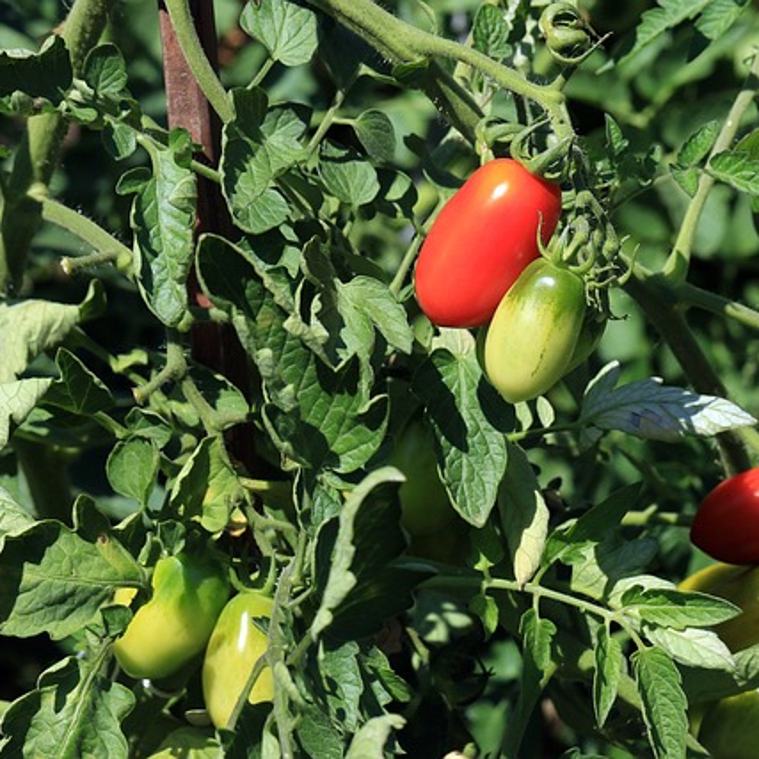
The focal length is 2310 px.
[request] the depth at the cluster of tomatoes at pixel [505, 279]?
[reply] Estimated at 32.4in.
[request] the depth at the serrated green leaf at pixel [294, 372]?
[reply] Estimated at 31.3in.
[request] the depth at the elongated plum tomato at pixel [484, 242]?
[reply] Estimated at 31.9in.
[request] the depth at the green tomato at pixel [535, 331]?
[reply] Estimated at 31.1in.
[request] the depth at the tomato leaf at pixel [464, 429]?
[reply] Estimated at 32.5in.
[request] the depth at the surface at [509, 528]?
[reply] Estimated at 34.0in.
